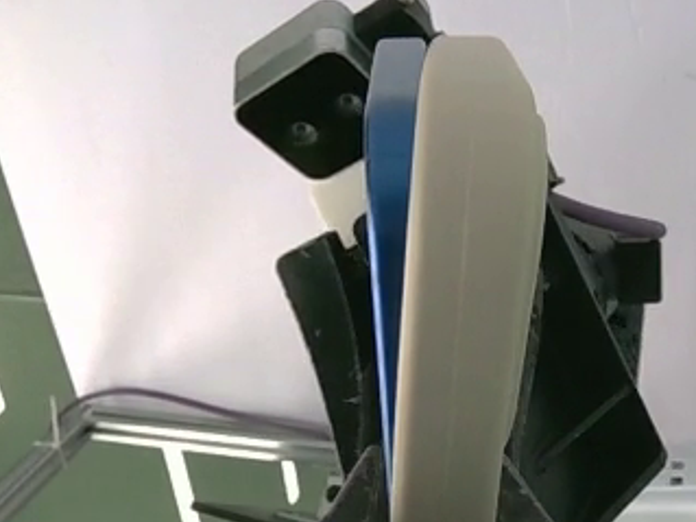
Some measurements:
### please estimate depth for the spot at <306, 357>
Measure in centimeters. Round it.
94 cm.

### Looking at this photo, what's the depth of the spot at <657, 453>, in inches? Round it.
9 in.

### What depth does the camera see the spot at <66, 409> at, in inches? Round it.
42 in.

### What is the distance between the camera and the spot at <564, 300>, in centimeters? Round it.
23 cm.

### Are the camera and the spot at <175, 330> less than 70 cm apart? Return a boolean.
False

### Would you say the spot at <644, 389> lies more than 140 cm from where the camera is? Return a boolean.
False

